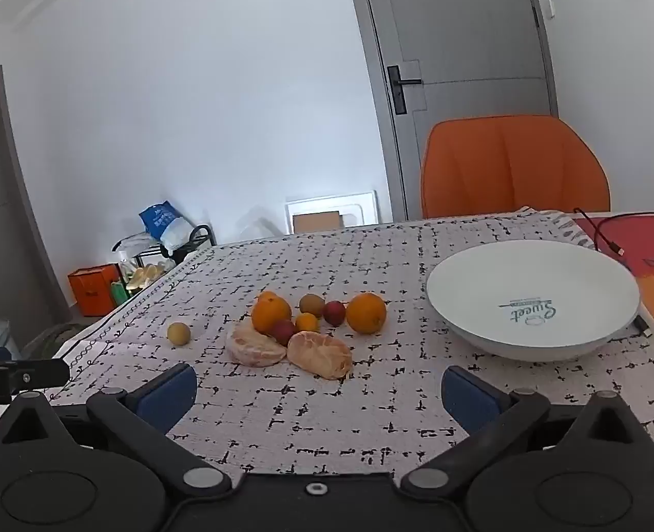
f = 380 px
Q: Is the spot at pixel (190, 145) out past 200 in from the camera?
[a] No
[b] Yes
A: [a]
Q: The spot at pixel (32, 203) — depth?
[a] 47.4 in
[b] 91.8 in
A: [b]
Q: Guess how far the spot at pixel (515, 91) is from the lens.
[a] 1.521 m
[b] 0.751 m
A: [a]
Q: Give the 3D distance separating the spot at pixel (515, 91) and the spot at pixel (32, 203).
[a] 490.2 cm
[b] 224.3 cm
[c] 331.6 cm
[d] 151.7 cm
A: [c]
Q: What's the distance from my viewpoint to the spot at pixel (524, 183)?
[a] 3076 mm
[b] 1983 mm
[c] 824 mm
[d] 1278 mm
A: [c]
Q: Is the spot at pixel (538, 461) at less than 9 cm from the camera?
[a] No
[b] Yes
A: [b]
